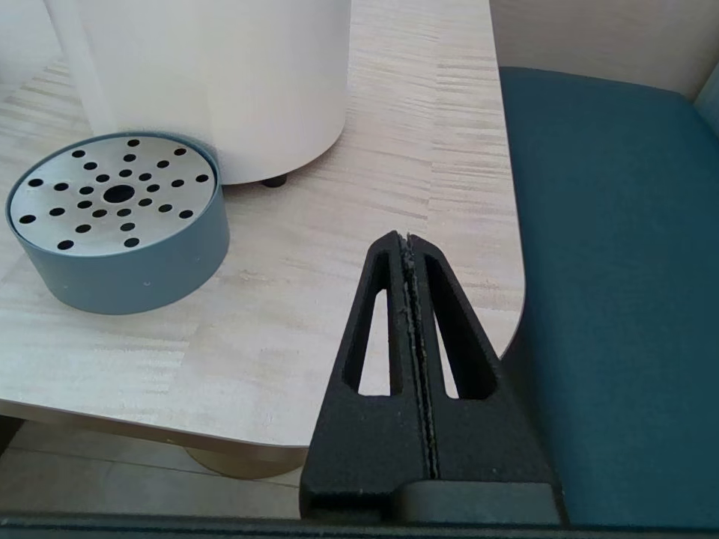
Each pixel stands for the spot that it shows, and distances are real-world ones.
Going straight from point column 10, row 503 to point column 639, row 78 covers 166.6 centimeters.
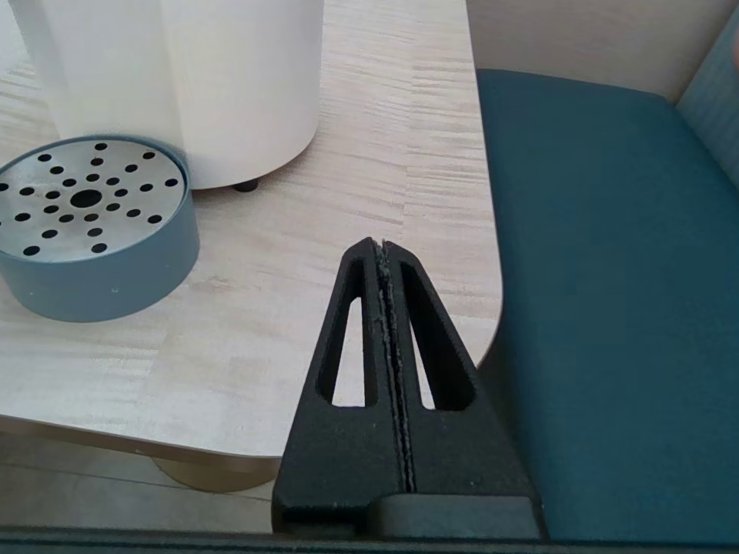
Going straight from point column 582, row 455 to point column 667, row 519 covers 9.3 centimeters.
